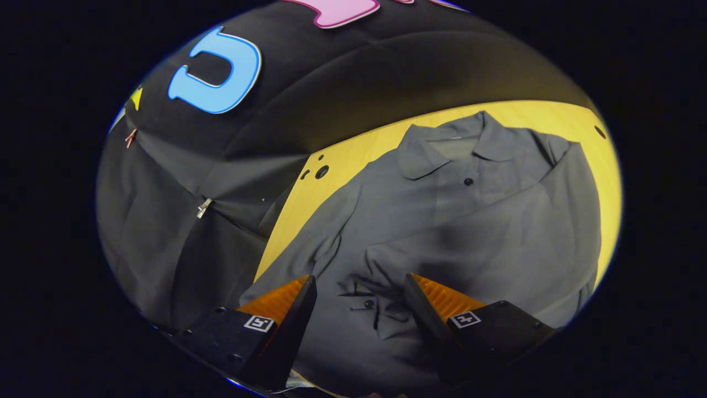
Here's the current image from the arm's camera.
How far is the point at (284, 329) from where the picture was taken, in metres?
Somewhere near 0.063 metres.

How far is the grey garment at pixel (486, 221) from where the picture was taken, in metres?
Somewhere near 0.178 metres.

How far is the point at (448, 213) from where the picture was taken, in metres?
Somewhere near 0.218 metres.

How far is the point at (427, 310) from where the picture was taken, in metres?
Somewhere near 0.081 metres.

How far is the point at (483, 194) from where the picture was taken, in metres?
Somewhere near 0.199 metres.

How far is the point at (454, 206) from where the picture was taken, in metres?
Somewhere near 0.218 metres.

